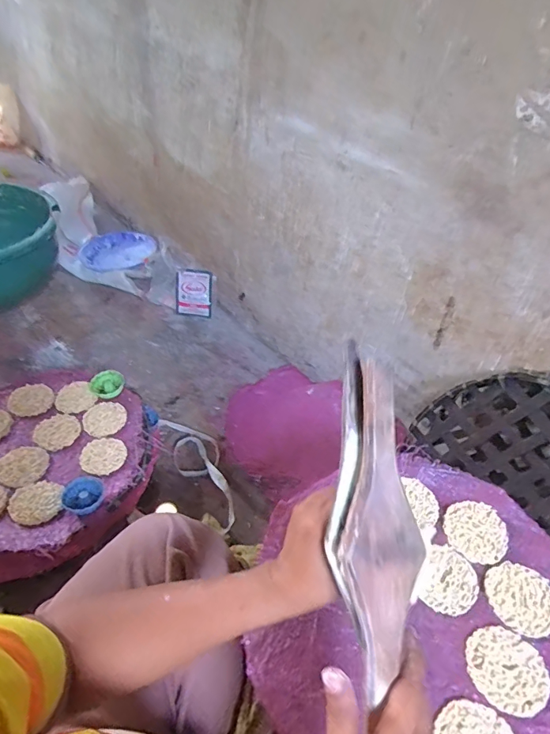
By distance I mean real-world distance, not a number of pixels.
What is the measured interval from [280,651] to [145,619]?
16.1 cm

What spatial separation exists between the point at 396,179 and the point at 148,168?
0.894 metres

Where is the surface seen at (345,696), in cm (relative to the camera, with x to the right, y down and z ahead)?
(4.5, 21.0, 28.3)

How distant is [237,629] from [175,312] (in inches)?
37.67

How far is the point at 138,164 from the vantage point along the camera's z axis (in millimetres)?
1321

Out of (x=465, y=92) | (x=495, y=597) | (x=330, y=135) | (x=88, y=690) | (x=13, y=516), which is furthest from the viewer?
(x=330, y=135)

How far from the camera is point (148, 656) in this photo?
34.6cm

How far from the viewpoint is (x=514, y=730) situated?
41.8 cm

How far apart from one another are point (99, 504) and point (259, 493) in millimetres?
285

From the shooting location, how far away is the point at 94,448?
771mm

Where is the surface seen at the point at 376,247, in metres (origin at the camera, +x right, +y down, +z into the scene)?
(0.175, -0.205, 0.762)

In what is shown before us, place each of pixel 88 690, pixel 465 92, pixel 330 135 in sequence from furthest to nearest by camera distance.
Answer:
1. pixel 330 135
2. pixel 465 92
3. pixel 88 690

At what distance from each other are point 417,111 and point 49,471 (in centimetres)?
78.5

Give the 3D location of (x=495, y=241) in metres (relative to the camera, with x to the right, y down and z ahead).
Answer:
(0.303, -0.172, 0.607)

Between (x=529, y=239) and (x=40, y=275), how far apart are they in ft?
3.645

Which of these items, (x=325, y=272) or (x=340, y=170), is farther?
(x=325, y=272)

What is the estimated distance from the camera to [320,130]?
2.442 ft

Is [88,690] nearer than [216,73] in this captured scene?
Yes

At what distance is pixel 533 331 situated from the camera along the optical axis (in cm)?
61.4

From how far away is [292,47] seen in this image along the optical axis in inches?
28.48

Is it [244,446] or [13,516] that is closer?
[13,516]

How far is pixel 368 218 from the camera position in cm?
74.3

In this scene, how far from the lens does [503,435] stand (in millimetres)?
664
